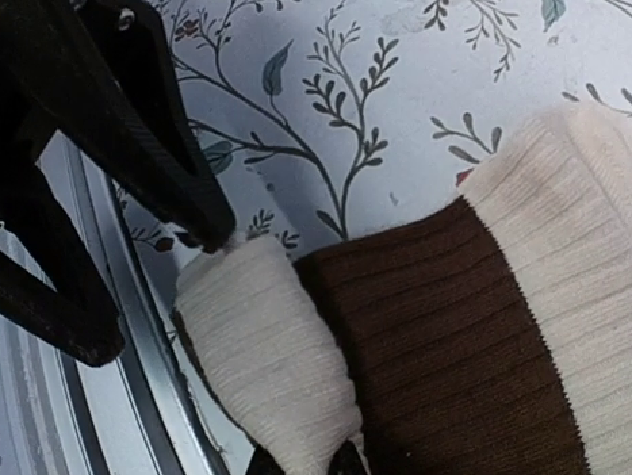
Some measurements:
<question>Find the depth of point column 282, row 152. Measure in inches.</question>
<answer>5.9 inches</answer>
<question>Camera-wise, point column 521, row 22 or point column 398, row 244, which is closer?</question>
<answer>point column 398, row 244</answer>
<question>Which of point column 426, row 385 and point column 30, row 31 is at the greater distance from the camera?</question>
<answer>point column 426, row 385</answer>
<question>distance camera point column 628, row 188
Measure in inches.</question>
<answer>3.6 inches</answer>
